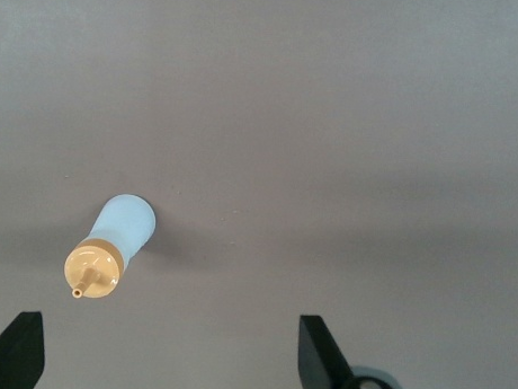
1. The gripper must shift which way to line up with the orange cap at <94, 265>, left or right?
left
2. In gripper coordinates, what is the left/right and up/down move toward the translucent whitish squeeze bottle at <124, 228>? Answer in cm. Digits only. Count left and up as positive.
(7.1, -4.2)
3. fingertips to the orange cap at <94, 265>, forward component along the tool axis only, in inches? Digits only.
9.2
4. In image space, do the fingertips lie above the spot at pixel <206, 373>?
yes
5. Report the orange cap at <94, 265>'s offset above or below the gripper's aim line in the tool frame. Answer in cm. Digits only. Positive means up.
-6.0
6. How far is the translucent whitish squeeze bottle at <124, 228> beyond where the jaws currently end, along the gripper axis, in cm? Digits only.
30.0
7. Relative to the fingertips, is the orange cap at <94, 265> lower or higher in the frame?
higher
